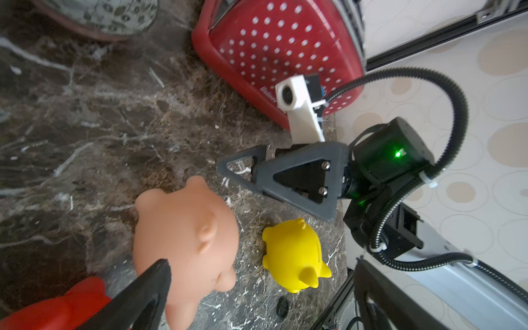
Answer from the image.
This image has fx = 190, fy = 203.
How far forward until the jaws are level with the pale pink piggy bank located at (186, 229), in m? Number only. 0.059
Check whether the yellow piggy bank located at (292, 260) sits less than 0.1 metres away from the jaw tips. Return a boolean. False
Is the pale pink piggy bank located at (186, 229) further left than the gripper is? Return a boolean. True
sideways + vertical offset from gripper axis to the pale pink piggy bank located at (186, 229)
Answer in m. left: 0.067, down: 0.034
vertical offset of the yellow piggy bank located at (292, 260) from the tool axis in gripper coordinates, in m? down: 0.194
